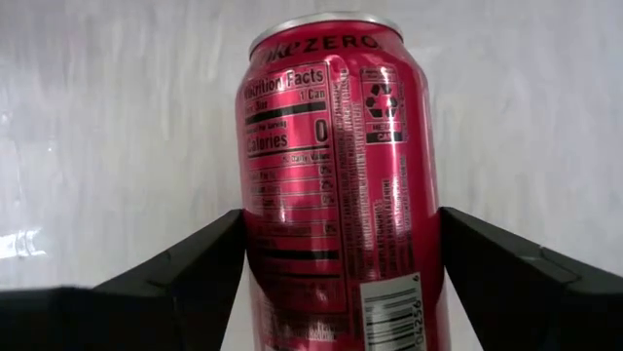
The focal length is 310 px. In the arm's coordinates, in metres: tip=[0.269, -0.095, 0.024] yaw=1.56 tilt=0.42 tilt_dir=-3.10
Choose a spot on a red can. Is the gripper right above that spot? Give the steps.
Red can: pixel (336, 185)
Spot straight below the gripper: (341, 226)
Error right in the picture ≈ -0.003 m
Error up in the picture ≈ 0.014 m
Picture right, in the arm's axes = (cos(yaw), sin(yaw)) = (cos(1.56), sin(1.56)) = (0.011, 1.000)
Picture up, in the arm's axes = (-sin(yaw), cos(yaw)) = (-1.000, 0.011)
Move = error right * picture right + error up * picture up = -0.003 * (0.011, 1.000) + 0.014 * (-1.000, 0.011) = (-0.014, -0.003) m
Target = tip + move = (0.269, -0.095) + (-0.014, -0.003) = (0.255, -0.098) m
Distance to move = sqrt((-0.014)^2 + (-0.003)^2) = 0.014 m
Lined up (within 0.02 m)? 0.014 < 0.02, so yes
